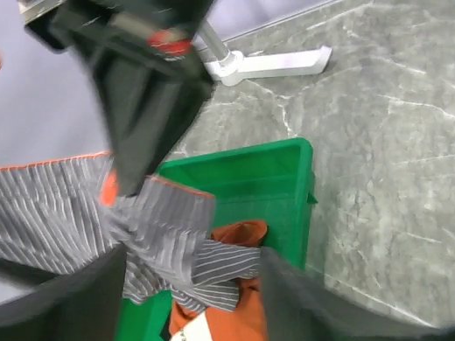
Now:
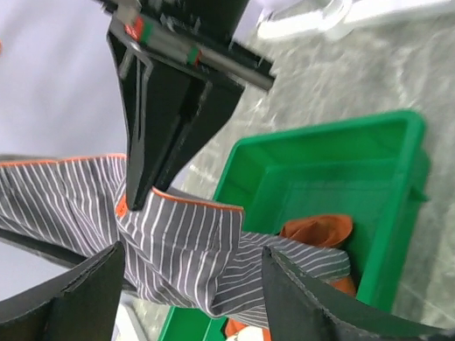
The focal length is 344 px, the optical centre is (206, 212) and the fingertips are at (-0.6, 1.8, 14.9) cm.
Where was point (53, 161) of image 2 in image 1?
[23, 166]
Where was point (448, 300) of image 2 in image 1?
[339, 270]
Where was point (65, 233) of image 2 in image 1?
[33, 235]
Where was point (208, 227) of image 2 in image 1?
[190, 210]
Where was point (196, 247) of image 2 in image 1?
[180, 226]
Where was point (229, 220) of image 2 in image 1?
[206, 205]
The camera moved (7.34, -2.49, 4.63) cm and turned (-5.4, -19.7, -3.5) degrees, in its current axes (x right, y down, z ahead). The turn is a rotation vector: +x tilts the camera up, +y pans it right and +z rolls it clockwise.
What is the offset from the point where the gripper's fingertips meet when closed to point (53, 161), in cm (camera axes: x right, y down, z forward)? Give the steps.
In image 1: (23, 166)
Lens distortion: small
Corrected for the turn = (23, 166) rotated by (5.4, 19.7, 3.5) degrees = (158, 132)
Disparity in x = 158 - 53 = 105 px
Pixels from centre = 158 - 206 = -48 px
Depth = (focal length * move right - pixels from centre * move ahead) / disparity = (344 * 7.34 - (-48) * 4.63) / 105 = (2524.96 - (-222.24)) / 105 = 2747.2 / 105 = 26.2 cm
Right of the camera = (x - centre x) * depth / focal length = (53 - 206) * 26.2 / 344 = -11.7 cm
Down from the camera = (y - centre y) * depth / focal length = (161 - 212) * 26.2 / 344 = -3.9 cm
From the fingertips = (right, down, depth) - fingertips = (-11.7, -3.9, 26.2) - (-0.6, 1.8, 14.9) = (-11.1, -5.7, 11.3) cm
Between the fingers? no
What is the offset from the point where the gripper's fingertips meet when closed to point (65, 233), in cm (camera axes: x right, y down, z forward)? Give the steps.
In image 1: (33, 235)
Lens distortion: small
Corrected for the turn = (33, 235) rotated by (5.4, 19.7, 3.5) degrees = (164, 195)
Disparity in x = 164 - 65 = 99 px
Pixels from centre = 164 - 206 = -42 px
Depth = (focal length * move right - pixels from centre * move ahead) / disparity = (344 * 7.34 - (-42) * 4.63) / 99 = (2524.96 - (-194.46)) / 99 = 2719.42 / 99 = 27.5 cm
Right of the camera = (x - centre x) * depth / focal length = (65 - 206) * 27.5 / 344 = -11.3 cm
Down from the camera = (y - centre y) * depth / focal length = (233 - 212) * 27.5 / 344 = 1.7 cm
From the fingertips = (right, down, depth) - fingertips = (-11.3, 1.7, 27.5) - (-0.6, 1.8, 14.9) = (-10.7, -0.1, 12.6) cm
Between the fingers? no
